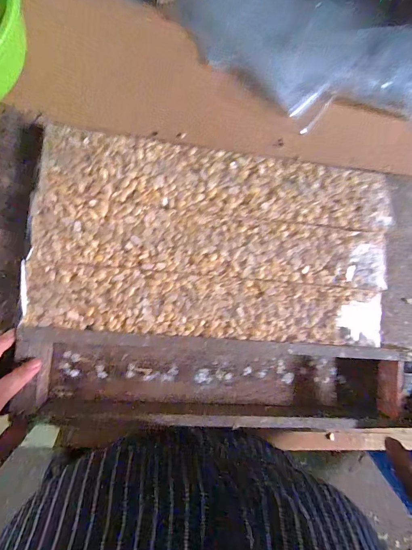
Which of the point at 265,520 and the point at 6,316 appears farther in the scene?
the point at 265,520

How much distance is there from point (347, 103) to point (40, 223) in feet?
1.355

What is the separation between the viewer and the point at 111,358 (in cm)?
33.6

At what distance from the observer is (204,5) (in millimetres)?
388

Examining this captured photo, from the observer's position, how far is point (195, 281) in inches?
12.44

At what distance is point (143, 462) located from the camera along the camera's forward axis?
336 mm

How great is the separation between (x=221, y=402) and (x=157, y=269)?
17.1 cm

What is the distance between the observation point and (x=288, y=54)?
0.401 metres

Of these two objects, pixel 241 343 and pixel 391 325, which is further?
pixel 391 325

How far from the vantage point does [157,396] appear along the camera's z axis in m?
0.344

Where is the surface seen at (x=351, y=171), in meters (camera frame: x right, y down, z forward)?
(0.160, -0.114, 0.347)

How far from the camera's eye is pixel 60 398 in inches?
12.69

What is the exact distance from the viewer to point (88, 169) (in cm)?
29.6

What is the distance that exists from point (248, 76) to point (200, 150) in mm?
162

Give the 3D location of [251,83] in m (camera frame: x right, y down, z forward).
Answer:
(0.059, -0.245, 0.403)

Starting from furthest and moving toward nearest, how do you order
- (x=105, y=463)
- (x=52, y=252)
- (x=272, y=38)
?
(x=272, y=38), (x=105, y=463), (x=52, y=252)

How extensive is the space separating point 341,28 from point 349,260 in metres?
0.312

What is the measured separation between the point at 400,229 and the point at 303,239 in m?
0.156

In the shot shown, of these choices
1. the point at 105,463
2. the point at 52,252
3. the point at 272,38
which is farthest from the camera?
the point at 272,38

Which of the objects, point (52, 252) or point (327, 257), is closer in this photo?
point (52, 252)

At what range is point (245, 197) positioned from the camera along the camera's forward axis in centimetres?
32.8

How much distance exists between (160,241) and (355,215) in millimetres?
217

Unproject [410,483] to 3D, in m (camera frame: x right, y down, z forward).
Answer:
(0.205, 0.208, 0.315)
